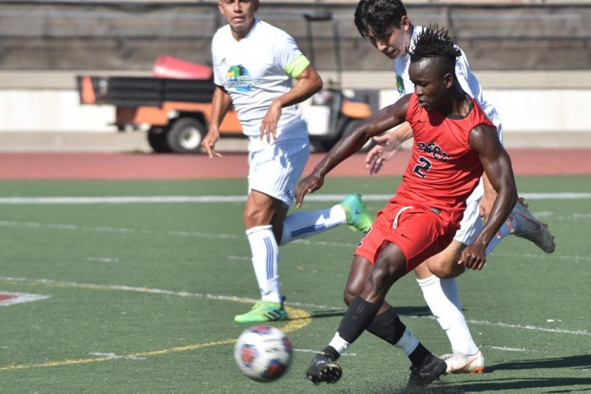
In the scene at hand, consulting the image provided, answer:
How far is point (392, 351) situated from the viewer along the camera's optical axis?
47.5 ft

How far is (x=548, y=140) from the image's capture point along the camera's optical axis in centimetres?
5702

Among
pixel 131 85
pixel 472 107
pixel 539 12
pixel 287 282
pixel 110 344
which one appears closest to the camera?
pixel 472 107

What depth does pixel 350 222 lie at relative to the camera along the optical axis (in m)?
17.9

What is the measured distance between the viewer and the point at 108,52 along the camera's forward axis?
55675mm

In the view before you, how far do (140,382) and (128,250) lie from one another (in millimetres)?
11522

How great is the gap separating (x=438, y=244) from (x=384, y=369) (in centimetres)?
156

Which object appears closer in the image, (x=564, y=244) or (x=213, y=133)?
(x=213, y=133)

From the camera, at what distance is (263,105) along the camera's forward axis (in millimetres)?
17062

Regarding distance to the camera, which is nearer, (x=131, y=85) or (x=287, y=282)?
(x=287, y=282)

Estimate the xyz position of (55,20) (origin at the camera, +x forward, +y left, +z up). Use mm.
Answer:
(55181, 5502, 4027)

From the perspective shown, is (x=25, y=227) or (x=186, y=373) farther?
(x=25, y=227)

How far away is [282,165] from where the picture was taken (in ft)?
55.4

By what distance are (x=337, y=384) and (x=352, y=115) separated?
38.1 m

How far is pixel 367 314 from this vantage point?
11.4 metres

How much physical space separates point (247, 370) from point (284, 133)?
5404 mm

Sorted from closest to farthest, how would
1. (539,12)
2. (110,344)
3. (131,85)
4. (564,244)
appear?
(110,344) < (564,244) < (131,85) < (539,12)

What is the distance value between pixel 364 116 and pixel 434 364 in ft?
127

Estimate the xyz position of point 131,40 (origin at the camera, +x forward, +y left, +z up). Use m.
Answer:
(55.73, 3.79, 3.61)

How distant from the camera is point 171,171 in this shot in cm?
4339

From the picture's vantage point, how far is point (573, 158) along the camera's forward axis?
4946 centimetres

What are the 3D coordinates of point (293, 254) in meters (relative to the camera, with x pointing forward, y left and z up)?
(23.75, 0.02, -0.57)

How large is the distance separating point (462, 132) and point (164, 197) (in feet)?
75.2
